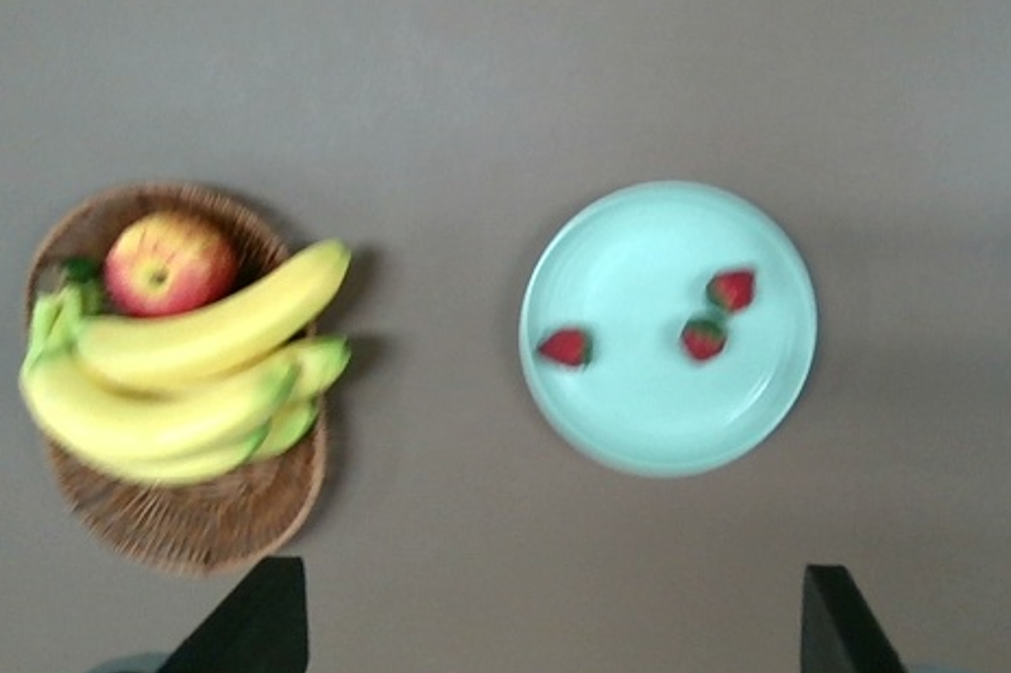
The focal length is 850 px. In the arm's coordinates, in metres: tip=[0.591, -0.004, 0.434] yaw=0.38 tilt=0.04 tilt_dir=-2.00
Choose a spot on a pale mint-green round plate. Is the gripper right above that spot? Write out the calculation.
Pale mint-green round plate: at (624, 273)
Spot straight below the gripper: (613, 310)
Offset right in the picture ≈ 0.008 m
Offset up in the picture ≈ 0.026 m
Picture right, in the arm's axes = (cos(yaw), sin(yaw)) = (cos(0.38), sin(0.38)) = (0.929, 0.371)
Picture up, in the arm's axes = (-sin(yaw), cos(yaw)) = (-0.371, 0.929)
Move = offset right × picture right + offset up × picture up = 0.008 × (0.929, 0.371) + 0.026 × (-0.371, 0.929) = (-0.002, 0.027) m
New position = tip + move = (0.591, -0.004) + (-0.002, 0.027) = (0.589, 0.023) m
Length of the move = √((-0.002)² + 0.027²) = 0.027 m
Lined up (within 0.02 m)? 0.027 ≥ 0.02, so no
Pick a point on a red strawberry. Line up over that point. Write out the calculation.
Red strawberry: at (569, 345)
Spot straight below the gripper: (613, 310)
Offset right in the picture ≈ -0.030 m
Offset up in the picture ≈ -0.020 m
Picture right, in the arm's axes = (cos(yaw), sin(yaw)) = (cos(0.38), sin(0.38)) = (0.929, 0.371)
Picture up, in the arm's axes = (-sin(yaw), cos(yaw)) = (-0.371, 0.929)
Move = offset right × picture right + offset up × picture up = -0.030 × (0.929, 0.371) + (-0.020) × (-0.371, 0.929) = (-0.020, -0.030) m
New position = tip + move = (0.591, -0.004) + (-0.020, -0.030) = (0.571, -0.034) m
Length of the move = √((-0.020)² + (-0.030)²) = 0.036 m
Lined up to begin with (within 0.02 m)? 0.036 ≥ 0.02, so no
